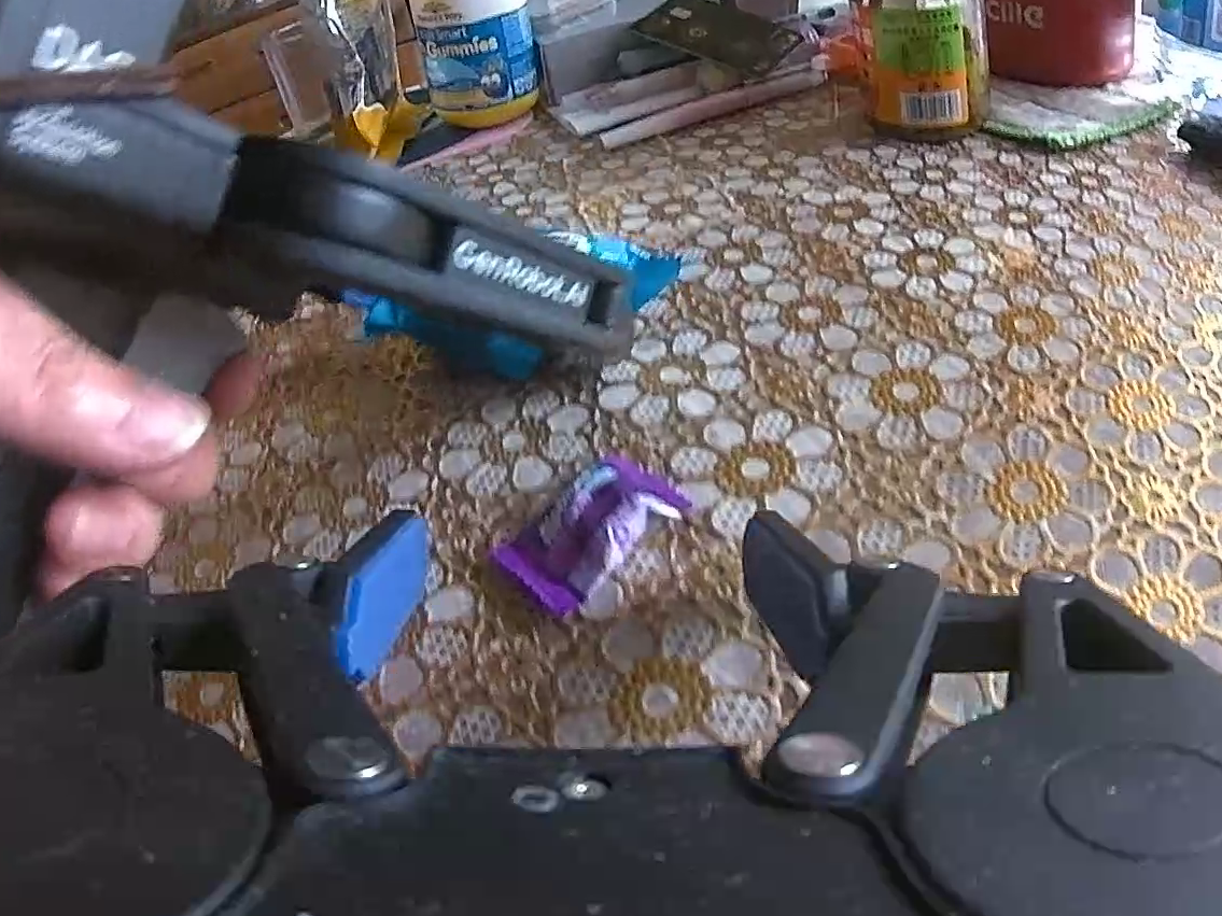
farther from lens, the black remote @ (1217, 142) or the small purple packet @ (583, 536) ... the black remote
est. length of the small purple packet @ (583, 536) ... 4.0cm
